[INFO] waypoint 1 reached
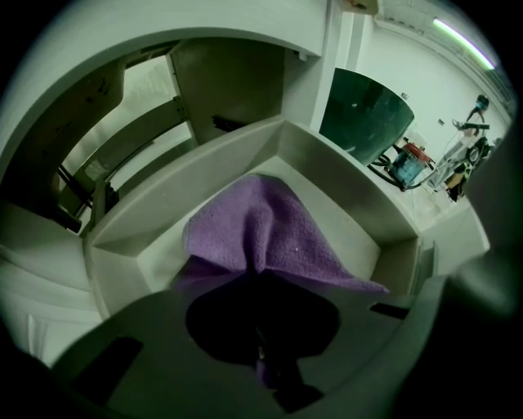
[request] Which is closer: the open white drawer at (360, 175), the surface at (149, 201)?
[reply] surface at (149, 201)
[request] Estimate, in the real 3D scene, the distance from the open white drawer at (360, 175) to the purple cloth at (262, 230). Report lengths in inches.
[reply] 4.8
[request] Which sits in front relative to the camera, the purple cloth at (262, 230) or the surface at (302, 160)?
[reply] purple cloth at (262, 230)
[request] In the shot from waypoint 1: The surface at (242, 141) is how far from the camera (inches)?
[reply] 4.6
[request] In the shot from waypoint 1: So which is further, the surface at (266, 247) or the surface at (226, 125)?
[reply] surface at (226, 125)
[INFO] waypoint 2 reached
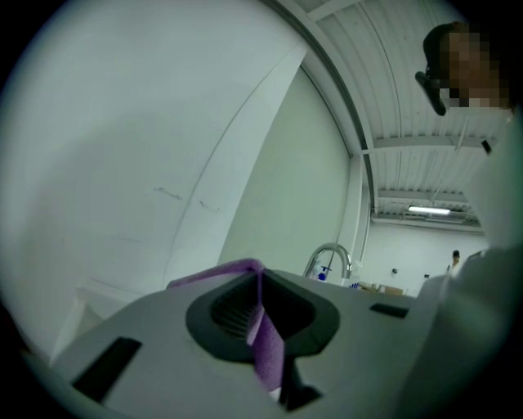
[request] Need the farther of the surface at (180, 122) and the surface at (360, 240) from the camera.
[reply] surface at (360, 240)
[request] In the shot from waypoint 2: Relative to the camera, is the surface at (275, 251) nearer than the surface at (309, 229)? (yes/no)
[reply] yes
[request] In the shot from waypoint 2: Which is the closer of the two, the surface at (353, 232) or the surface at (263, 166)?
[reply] surface at (263, 166)
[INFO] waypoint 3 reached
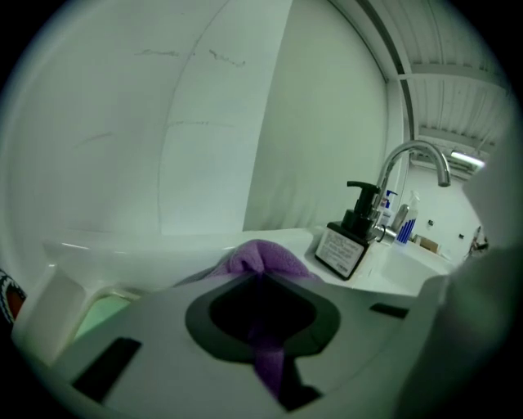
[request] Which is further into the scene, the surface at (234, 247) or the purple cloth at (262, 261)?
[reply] surface at (234, 247)
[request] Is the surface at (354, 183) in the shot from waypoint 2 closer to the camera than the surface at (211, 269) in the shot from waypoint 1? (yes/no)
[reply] no
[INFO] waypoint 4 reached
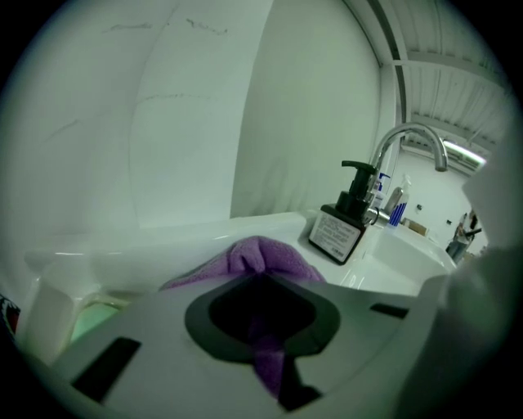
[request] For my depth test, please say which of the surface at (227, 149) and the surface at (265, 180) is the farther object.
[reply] surface at (265, 180)
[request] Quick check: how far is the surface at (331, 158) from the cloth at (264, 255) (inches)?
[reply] 24.7
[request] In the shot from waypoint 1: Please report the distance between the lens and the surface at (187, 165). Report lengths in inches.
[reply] 3.6
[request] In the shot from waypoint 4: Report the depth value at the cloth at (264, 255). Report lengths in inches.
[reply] 4.3
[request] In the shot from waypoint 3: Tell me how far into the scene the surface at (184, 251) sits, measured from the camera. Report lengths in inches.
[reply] 4.3
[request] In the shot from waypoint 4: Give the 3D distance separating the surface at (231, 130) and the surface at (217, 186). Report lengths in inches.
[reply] 2.1
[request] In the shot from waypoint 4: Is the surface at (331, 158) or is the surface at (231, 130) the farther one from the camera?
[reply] surface at (331, 158)
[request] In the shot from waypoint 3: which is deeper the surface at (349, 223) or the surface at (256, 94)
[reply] surface at (349, 223)
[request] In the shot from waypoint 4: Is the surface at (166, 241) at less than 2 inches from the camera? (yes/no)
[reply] no
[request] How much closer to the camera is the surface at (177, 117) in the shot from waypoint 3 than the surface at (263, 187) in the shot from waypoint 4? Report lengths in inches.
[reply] 11.2
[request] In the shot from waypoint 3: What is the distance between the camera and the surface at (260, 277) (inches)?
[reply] 3.8
